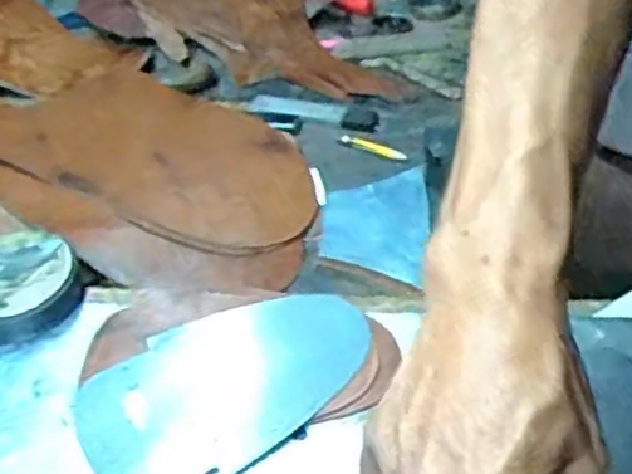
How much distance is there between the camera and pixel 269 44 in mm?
829

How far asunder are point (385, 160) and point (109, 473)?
340 mm

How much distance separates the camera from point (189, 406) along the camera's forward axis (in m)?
0.448

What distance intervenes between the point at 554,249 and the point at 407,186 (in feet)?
0.991

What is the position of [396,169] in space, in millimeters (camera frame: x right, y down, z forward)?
(62, -53, 652)

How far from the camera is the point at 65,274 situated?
509 millimetres

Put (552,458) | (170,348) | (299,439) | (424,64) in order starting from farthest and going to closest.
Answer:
(424,64)
(170,348)
(299,439)
(552,458)

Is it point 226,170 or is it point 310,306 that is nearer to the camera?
point 310,306

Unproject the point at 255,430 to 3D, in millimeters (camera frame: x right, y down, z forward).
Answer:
(-31, 101, 434)

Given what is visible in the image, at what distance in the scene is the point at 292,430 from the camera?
43.3 centimetres

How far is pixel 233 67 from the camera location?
818 millimetres

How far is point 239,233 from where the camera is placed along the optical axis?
22.92 inches

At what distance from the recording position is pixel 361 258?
0.559m

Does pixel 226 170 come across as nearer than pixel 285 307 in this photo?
No

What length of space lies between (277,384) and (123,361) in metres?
0.092

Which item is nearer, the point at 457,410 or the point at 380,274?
the point at 457,410

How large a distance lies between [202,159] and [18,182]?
0.459 feet

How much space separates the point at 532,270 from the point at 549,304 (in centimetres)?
1.4

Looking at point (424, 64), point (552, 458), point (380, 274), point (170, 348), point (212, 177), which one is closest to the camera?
point (552, 458)

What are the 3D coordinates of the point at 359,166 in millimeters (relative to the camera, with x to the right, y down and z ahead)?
(34, -55, 656)

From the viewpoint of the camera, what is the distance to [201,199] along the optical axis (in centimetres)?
60.7

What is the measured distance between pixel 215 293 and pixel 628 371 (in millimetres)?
241

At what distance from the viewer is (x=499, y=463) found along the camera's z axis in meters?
0.286
